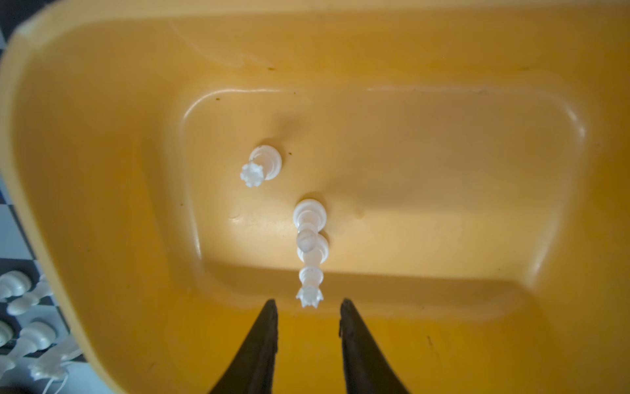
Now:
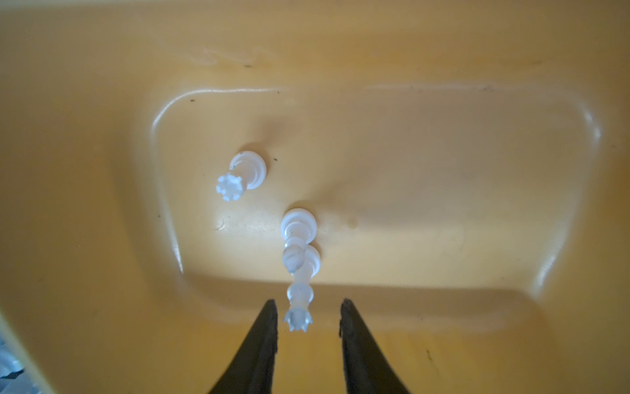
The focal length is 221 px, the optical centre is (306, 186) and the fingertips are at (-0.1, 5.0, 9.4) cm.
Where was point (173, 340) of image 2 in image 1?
[191, 320]
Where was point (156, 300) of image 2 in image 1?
[176, 282]
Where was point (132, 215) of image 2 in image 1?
[159, 202]
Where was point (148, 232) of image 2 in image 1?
[172, 218]
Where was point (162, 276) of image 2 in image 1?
[182, 262]
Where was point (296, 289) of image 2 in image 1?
[308, 271]
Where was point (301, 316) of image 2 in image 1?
[312, 293]
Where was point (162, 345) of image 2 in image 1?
[181, 324]
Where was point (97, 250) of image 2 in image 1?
[130, 231]
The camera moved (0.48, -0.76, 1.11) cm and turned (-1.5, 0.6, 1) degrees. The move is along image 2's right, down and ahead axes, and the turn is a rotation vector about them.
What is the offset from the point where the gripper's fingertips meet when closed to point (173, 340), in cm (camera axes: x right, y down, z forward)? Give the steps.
In image 1: (191, 320)
Lens distortion: small
With the camera's turn undone = (191, 320) rotated by (1.5, -0.6, -1) degrees = (192, 315)
Shift in y = 315 − 340 = -25 px
Pixels from centre = 315 − 186 = 129 px
Depth = (focal length × move down − pixels from centre × move ahead) ÷ shift = (221 × (-0.76) − 129 × 1.11) ÷ (-25) = (-167.96 − 143.19) ÷ (-25) = -311.15 ÷ (-25) = 12.4 cm
Right of the camera ≈ -7.5 cm
Down from the camera ≈ 8.1 cm
Offset = (right, down, depth) − fingertips = (-7.5, 8.1, 12.4) − (-0.1, 5.0, 9.4) = (-7.4, 3.1, 3.0) cm
Would the fingertips close on that exact spot? no
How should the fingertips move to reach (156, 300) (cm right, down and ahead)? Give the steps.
In image 1: (176, 282)
Lens distortion: small
With the camera's turn undone = (176, 282) rotated by (1.5, -0.6, -1) degrees = (176, 278)
Shift in y = 278 − 300 = -22 px
Pixels from centre = 278 − 186 = 92 px
Depth = (focal length × move down − pixels from centre × move ahead) ÷ shift = (221 × (-0.76) − 92 × 1.11) ÷ (-22) = (-167.96 − 102.12) ÷ (-22) = -270.08 ÷ (-22) = 12.3 cm
Right of the camera ≈ -8.4 cm
Down from the camera ≈ 5.9 cm
Offset = (right, down, depth) − fingertips = (-8.4, 5.9, 12.3) − (-0.1, 5.0, 9.4) = (-8.3, 0.9, 2.9) cm
Would the fingertips close on that exact spot? no
